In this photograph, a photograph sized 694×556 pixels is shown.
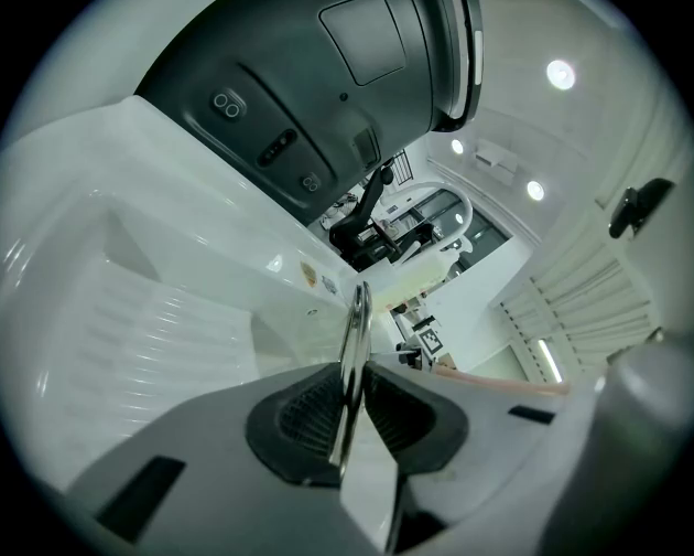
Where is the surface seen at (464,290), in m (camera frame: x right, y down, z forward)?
(2.809, 0.306, 3.479)

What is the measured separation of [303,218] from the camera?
44.9 cm

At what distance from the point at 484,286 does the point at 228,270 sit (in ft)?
15.19

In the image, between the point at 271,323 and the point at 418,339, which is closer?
the point at 271,323

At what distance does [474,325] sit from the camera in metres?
3.18

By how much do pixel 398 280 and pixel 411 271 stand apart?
0.04m

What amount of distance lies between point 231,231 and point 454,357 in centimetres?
439.5

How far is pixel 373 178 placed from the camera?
3.622 ft

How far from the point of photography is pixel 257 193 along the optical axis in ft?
0.62

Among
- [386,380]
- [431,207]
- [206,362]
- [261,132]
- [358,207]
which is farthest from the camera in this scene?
[431,207]

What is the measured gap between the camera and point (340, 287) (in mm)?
334

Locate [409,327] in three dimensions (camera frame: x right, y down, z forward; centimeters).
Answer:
(41.1, 32.6, 103.6)

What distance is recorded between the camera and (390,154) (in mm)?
399

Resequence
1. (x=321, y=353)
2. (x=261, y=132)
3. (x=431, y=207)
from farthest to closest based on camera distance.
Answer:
(x=431, y=207) > (x=321, y=353) > (x=261, y=132)

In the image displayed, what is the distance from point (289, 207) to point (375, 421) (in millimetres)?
434

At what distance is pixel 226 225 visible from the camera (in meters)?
0.15

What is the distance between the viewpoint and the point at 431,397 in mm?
57

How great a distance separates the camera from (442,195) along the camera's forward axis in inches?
198.88

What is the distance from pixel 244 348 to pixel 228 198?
17.3 centimetres

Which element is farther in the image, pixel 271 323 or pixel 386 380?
pixel 271 323

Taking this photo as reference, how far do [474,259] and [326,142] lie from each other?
201.47 inches

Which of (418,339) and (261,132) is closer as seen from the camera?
(261,132)

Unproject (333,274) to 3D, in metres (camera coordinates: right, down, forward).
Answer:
(-0.028, -0.008, 0.333)
